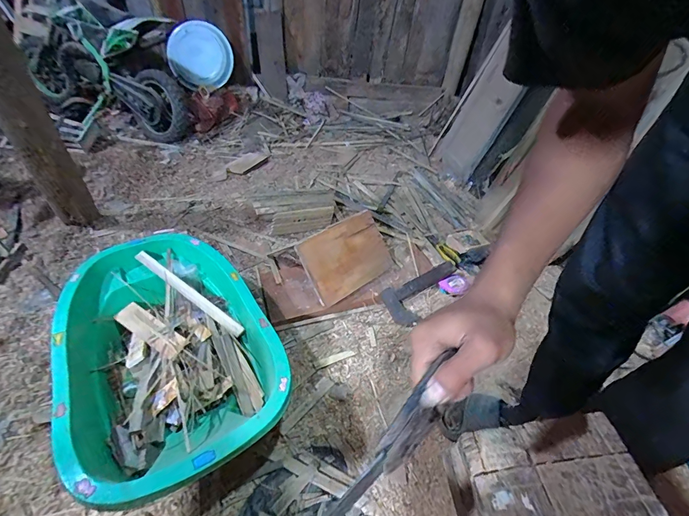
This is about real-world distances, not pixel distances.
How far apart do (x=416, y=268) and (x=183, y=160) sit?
4.221 feet

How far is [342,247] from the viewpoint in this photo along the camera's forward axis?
1066 millimetres

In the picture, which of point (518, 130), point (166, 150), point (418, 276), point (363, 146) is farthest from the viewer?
point (363, 146)

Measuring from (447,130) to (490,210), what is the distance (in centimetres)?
70.0

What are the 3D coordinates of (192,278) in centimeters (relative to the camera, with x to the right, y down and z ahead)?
(-43.1, 5.8, 102.1)

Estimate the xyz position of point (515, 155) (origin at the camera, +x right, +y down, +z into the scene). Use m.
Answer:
(0.644, -0.387, 1.360)

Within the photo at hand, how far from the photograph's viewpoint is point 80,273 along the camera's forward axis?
0.914 metres

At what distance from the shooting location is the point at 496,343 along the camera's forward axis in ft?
0.900

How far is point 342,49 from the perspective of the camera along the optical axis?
236.6 centimetres

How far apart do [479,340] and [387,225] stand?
1130 mm

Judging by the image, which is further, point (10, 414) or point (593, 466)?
point (10, 414)

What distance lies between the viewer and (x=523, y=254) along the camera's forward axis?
0.327 m

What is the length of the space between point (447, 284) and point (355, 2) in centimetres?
196.9

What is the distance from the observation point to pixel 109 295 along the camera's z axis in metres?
0.944

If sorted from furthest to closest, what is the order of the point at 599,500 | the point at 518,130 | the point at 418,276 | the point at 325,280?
the point at 518,130, the point at 418,276, the point at 325,280, the point at 599,500

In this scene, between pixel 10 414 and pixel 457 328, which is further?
pixel 10 414

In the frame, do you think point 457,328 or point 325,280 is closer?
point 457,328

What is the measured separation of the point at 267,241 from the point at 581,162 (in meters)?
1.103

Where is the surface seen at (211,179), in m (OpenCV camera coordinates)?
(-0.605, -0.359, 1.650)

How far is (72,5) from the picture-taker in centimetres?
173.8

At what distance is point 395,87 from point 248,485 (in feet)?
7.912

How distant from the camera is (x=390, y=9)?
221.7 centimetres

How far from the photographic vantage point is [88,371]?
82.5 centimetres
